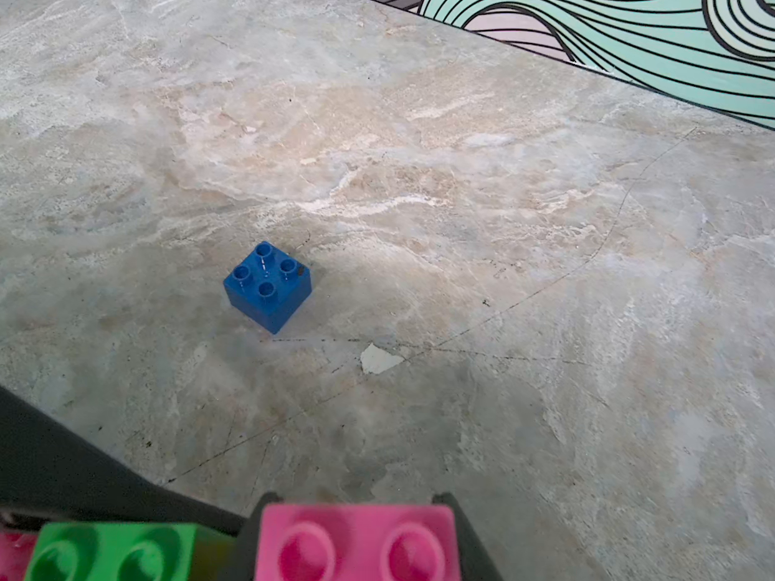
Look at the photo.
[request] Placing a thin print of this photo face down on a lightbox and looking down through the paper, which side would the blue brick @ [268, 283] appear on: right or left? Answer in JSON.
[reply] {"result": "right"}
[request] If the photo is cropped starting at the upper edge, would the pink brick @ [359, 568] be removed before the blue brick @ [268, 283]? Answer in JSON.
[reply] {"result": "no"}
[request] Turned upside down by a half turn, would the image show the blue brick @ [268, 283] in its left half? Answer in JSON.
[reply] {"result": "no"}
